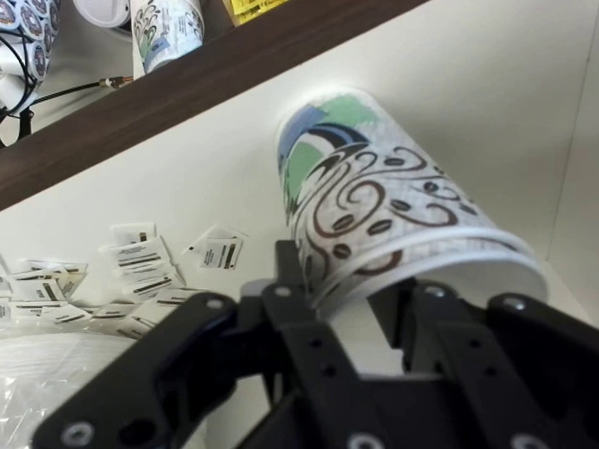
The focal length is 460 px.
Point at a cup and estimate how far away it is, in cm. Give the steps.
Location: (167, 18)
Endpoints: (133, 35), (203, 28)
Size in the image = √((203 - 133)² + (35 - 28)²) = 70 px
Actual size ≈ 8.2 cm
Distance = focal length · actual size / size in the image = 460 · 8.2 / 70 = 53.9 cm
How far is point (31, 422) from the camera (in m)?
0.276
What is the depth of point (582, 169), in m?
0.301
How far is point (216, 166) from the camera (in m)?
0.251
